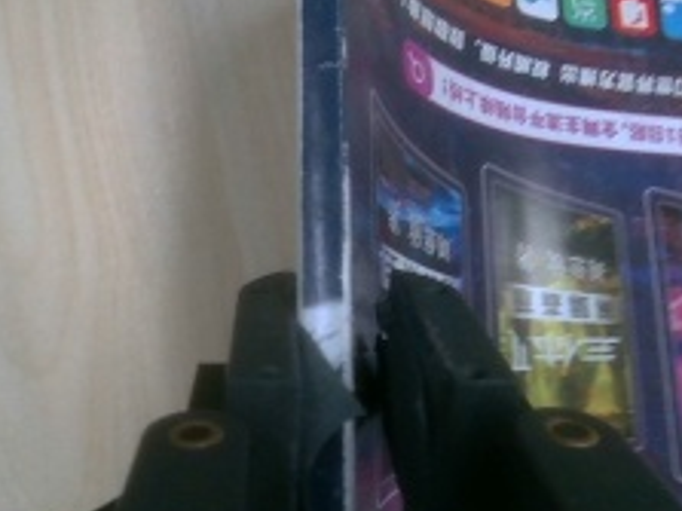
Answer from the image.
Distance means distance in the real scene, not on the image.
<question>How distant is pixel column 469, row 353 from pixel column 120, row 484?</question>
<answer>91 millimeters</answer>
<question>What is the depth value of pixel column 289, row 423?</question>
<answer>72 millimeters</answer>
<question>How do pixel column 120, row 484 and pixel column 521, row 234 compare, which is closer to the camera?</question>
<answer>pixel column 120, row 484</answer>
